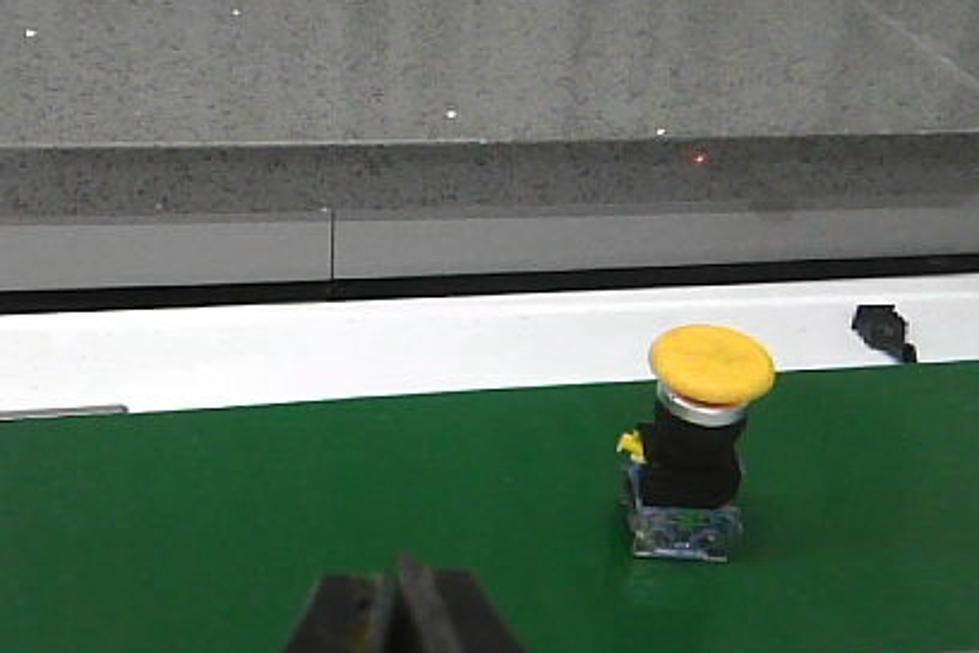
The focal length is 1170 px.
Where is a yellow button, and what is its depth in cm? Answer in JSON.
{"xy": [706, 361], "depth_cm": 37.1}
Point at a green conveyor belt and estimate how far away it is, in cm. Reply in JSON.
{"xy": [99, 577], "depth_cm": 38.0}
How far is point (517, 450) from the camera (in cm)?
44.0
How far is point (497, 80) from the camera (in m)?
0.658
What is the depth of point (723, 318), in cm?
64.6
